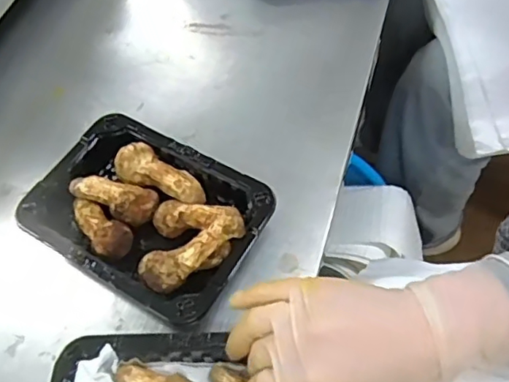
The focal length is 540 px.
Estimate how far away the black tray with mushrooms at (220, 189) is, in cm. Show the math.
Endpoints: (56, 165), (235, 272)
Real span: about 17.2 cm
Apparent span = sqrt((235 - 56)^2 + (272 - 165)^2) = 209 px
Distance from the camera = focal length * real span / apparent span = 540 * 17.2 / 209 = 44.4 cm
